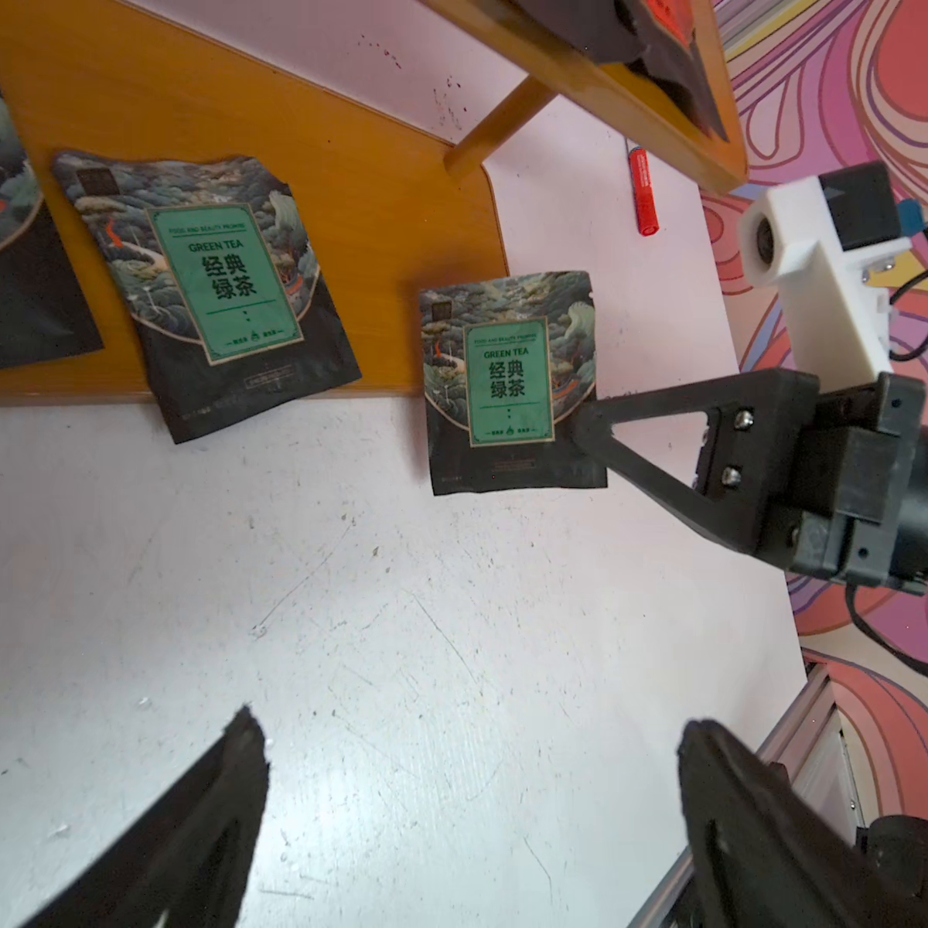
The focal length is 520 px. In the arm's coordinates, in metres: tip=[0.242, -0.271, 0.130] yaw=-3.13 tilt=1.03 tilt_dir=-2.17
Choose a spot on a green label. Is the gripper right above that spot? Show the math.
Green label: pixel (215, 246)
Where the gripper would land: (237, 699)
Gap right in the image: about -0.033 m
Gap up in the image: about 0.141 m
Image right, in the arm's axes = (cos(yaw), sin(yaw)) = (cos(-3.13), sin(-3.13)) = (-1.000, -0.012)
Image up, in the arm's axes = (-sin(yaw), cos(yaw)) = (0.012, -1.000)
Move = gap right * image right + gap up * image up = -0.033 * (-1.000, -0.012) + 0.141 * (0.012, -1.000) = (0.035, -0.141) m
Target = tip + move = (0.242, -0.271) + (0.035, -0.141) = (0.277, -0.412) m
Length of the move = sqrt(0.035^2 + (-0.141)^2) = 0.145 m
Lined up (within 0.02 m)? 0.145 >= 0.02, so no
